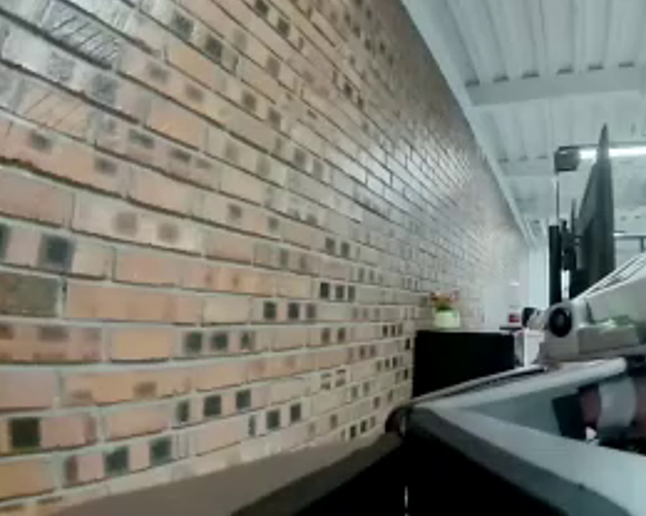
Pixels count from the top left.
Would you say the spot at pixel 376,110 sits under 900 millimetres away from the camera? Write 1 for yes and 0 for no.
0

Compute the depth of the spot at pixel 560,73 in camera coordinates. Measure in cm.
241.5 centimetres

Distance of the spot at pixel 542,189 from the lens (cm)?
338.2 centimetres

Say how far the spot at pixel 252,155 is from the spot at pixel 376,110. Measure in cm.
66.9 centimetres

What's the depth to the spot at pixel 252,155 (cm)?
80.0 centimetres

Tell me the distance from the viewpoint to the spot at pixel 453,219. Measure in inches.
83.9 inches

